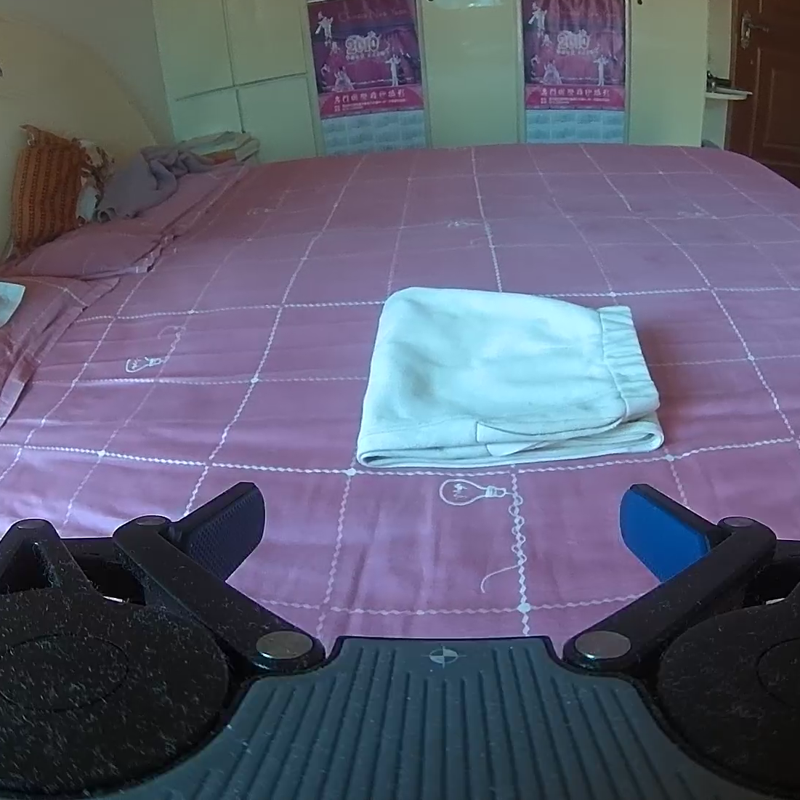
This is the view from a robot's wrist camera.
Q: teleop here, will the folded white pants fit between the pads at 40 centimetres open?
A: Yes
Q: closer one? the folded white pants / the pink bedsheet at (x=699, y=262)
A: folded white pants
